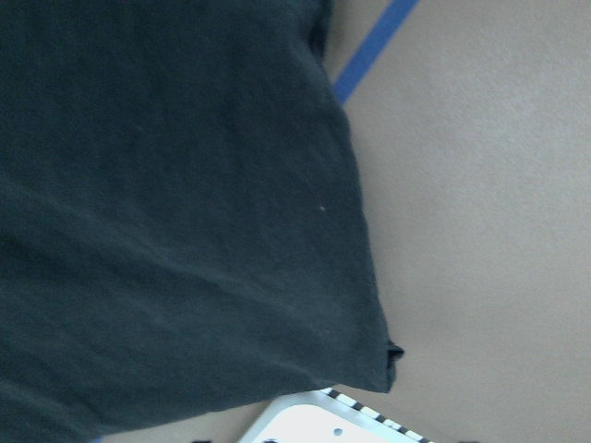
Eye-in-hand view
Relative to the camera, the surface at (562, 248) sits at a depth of 9.7 inches.
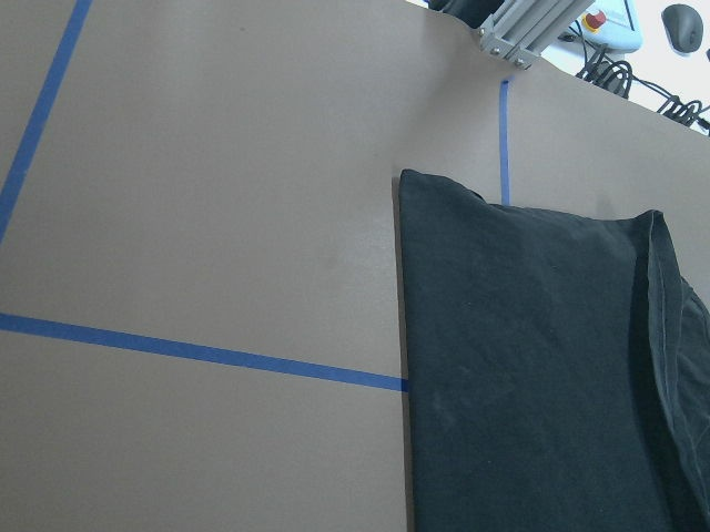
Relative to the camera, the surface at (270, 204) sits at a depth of 15.9 inches.
